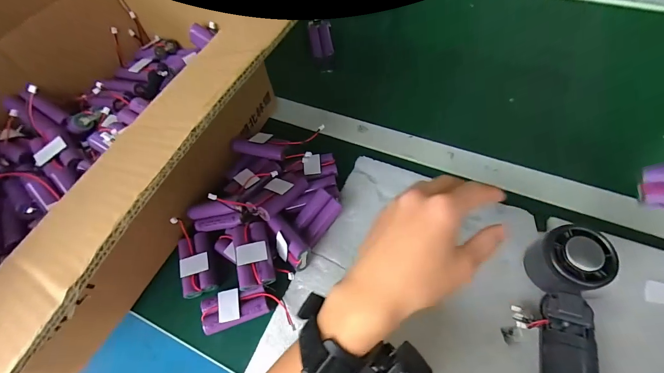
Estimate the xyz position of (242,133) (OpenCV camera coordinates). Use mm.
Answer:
(-117, -69, 422)

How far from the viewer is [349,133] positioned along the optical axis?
45.2 centimetres

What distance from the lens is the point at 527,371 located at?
11.39 inches

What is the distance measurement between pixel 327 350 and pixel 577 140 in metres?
0.478

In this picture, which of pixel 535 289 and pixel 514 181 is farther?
pixel 514 181

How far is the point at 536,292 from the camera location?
30.9 cm

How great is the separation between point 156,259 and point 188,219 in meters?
0.051

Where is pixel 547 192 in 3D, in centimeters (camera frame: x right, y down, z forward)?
(25.0, 0.7, 37.8)

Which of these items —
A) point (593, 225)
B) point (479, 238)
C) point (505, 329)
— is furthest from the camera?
point (593, 225)

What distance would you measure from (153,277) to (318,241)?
0.185 metres

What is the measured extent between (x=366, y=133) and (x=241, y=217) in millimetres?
206

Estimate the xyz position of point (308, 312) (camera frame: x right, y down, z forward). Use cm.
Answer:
(-1.7, 9.2, 23.7)

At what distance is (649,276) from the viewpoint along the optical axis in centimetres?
30.7

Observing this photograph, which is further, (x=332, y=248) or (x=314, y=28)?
(x=314, y=28)

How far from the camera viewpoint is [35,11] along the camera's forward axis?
36.6 centimetres

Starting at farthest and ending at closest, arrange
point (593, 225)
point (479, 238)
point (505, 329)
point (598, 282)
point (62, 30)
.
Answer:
point (62, 30) → point (593, 225) → point (505, 329) → point (598, 282) → point (479, 238)

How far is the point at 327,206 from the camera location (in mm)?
360

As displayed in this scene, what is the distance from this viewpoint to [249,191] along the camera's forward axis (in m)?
0.369

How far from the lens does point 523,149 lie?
545 mm

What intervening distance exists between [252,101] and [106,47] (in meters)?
0.223

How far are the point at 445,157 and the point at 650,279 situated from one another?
228 millimetres

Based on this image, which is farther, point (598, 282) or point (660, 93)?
point (660, 93)

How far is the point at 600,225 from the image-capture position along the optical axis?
1.106 feet
